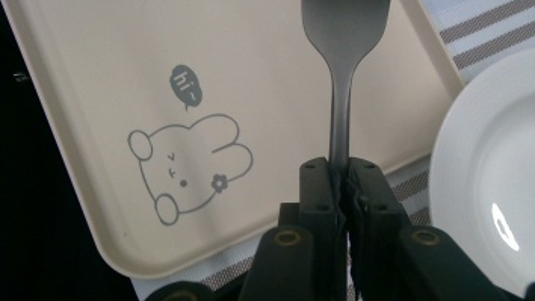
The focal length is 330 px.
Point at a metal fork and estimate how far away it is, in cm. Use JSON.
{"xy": [342, 67], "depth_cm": 9.4}
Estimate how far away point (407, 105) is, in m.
0.244
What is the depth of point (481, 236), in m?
0.219
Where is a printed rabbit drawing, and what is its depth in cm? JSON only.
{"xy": [191, 165], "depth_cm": 22.2}
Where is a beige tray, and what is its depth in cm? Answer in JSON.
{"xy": [80, 74], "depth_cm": 22.4}
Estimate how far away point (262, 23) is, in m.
0.243
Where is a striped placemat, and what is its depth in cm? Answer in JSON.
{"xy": [517, 29], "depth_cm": 26.6}
